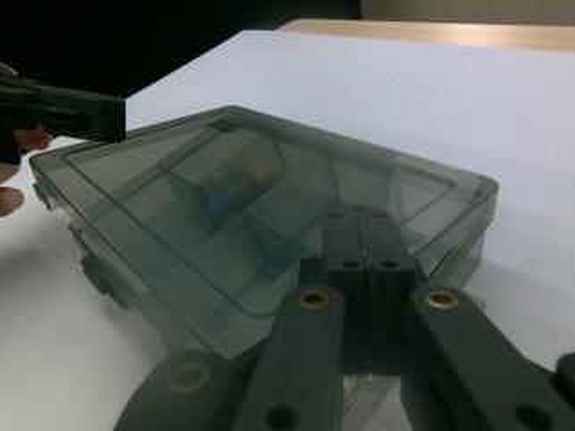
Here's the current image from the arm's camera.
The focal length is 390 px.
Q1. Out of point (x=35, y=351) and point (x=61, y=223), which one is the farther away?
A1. Point (x=61, y=223).

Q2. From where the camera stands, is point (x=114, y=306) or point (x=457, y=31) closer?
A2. Point (x=114, y=306).

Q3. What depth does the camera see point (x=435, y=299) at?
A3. 6.9 cm.

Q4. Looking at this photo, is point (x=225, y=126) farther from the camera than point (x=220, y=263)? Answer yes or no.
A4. Yes.

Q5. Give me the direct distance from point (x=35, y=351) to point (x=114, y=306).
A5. 4.7 cm.

